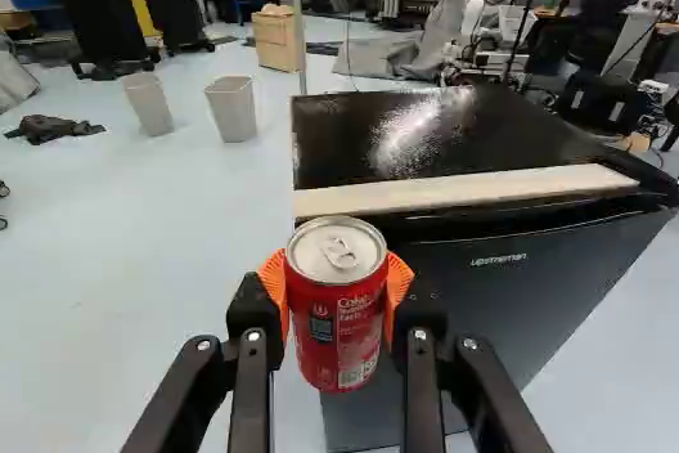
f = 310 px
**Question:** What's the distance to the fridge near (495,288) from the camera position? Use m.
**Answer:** 0.411 m

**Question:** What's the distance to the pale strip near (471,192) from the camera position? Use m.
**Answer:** 0.374 m

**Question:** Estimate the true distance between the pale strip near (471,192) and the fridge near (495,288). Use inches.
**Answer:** 5.6 in

